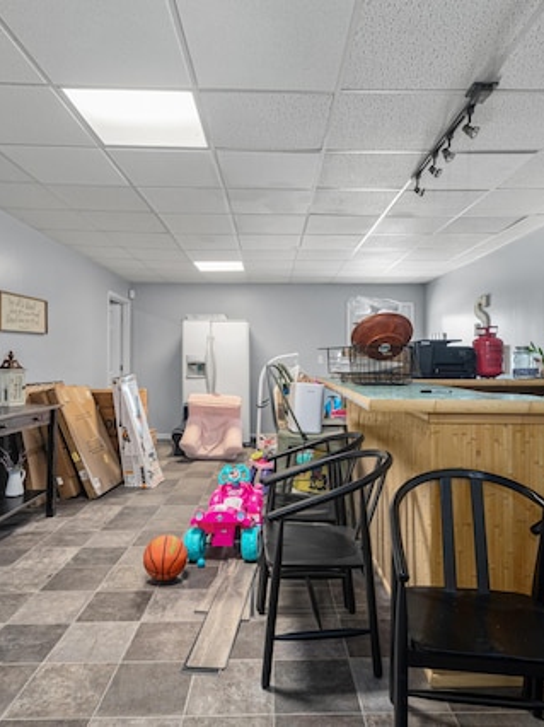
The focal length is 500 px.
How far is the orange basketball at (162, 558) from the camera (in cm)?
271.5
